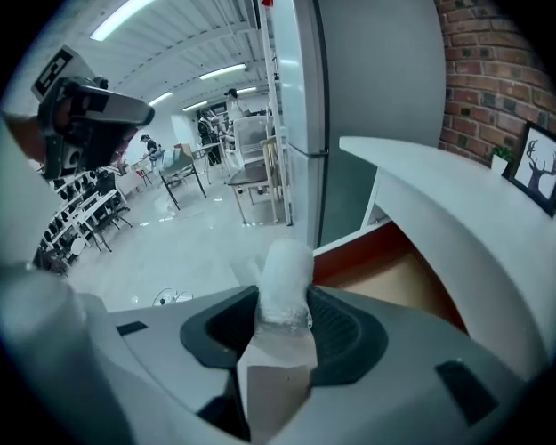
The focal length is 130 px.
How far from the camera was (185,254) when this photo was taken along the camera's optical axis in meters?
1.12

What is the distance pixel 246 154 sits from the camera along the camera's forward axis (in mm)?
1386

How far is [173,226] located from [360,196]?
1.92m

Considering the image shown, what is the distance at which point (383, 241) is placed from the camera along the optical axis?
217mm

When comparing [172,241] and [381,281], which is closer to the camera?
[381,281]

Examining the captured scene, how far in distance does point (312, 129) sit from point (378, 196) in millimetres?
212

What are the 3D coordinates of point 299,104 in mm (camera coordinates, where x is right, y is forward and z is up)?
(50, 270, 294)

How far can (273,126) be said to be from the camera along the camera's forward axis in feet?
4.29

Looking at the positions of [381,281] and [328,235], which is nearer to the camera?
[381,281]

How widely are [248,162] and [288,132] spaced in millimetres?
1016

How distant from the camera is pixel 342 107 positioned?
23.6 centimetres

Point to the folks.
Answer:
(231,103)

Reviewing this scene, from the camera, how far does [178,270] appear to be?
1.00 m

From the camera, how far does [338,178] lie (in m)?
0.35

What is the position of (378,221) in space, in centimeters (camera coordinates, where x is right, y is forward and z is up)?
(17.4, 20.0, 0.2)

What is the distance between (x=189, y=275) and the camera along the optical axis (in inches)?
37.59

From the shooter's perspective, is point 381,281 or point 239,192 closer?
point 381,281

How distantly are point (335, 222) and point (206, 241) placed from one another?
118.2 cm
